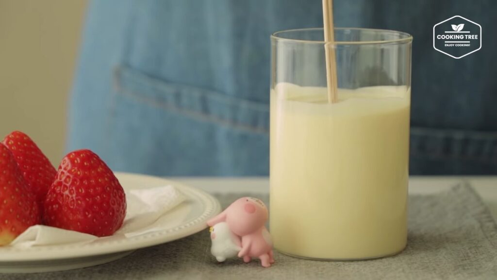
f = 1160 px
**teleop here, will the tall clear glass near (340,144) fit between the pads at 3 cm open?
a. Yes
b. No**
b

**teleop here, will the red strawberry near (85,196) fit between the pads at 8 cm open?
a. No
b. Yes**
b

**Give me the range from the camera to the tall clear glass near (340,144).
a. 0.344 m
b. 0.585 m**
b

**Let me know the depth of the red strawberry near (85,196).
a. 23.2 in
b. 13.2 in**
a

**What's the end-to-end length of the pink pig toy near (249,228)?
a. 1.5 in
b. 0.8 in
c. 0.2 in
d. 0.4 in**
a

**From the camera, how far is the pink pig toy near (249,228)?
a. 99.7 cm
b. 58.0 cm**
b

